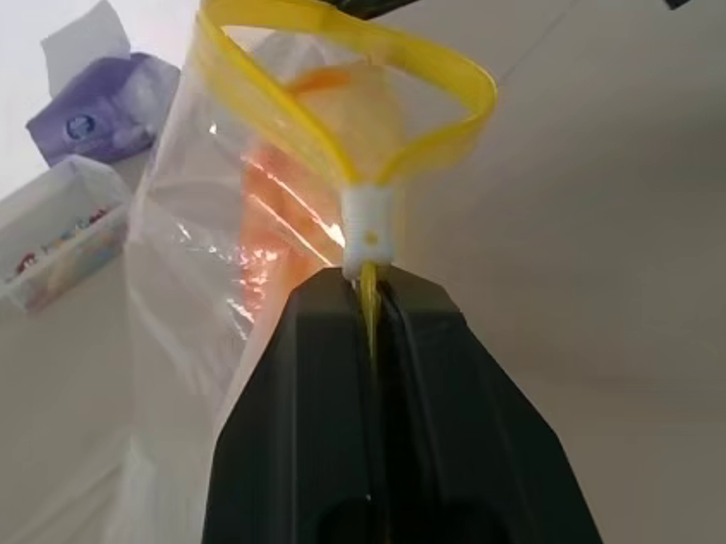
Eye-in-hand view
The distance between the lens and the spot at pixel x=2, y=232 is 471 mm.
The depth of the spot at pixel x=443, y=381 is 70 mm.
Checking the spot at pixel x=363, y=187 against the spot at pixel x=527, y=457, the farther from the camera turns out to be the spot at pixel x=363, y=187.
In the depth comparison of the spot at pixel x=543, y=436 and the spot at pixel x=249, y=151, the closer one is the spot at pixel x=543, y=436.
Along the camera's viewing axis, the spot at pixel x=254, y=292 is 139 mm out.
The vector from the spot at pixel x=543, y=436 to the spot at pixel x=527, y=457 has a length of 3 mm.
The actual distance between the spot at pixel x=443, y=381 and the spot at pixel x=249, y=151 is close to 78 mm.
